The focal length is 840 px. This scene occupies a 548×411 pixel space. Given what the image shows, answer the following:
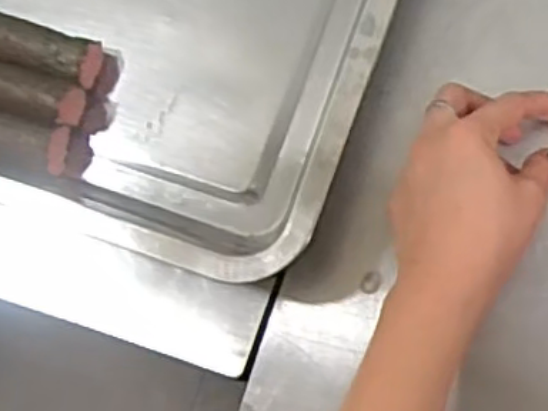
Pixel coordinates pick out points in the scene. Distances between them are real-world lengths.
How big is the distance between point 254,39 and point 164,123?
0.072m

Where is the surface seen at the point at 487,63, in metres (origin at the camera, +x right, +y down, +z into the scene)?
(0.121, -0.080, 0.472)

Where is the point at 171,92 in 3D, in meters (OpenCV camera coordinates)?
(-0.058, -0.065, 0.520)

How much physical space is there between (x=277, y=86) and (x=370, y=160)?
7.0 cm

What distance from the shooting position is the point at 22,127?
50.2 cm

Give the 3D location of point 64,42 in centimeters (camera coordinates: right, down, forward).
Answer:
(-11.5, -9.0, 50.9)

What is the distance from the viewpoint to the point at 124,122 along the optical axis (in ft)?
1.711

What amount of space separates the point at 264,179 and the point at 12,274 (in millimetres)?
148

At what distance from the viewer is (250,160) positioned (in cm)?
49.4

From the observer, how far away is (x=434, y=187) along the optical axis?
0.396m

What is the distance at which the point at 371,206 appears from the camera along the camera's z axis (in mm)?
476

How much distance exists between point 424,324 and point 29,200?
0.791 ft

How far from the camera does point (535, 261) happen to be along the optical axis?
1.444 ft

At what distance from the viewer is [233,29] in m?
0.516

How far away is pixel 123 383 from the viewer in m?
1.204

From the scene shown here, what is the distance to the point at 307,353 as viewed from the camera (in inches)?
17.87
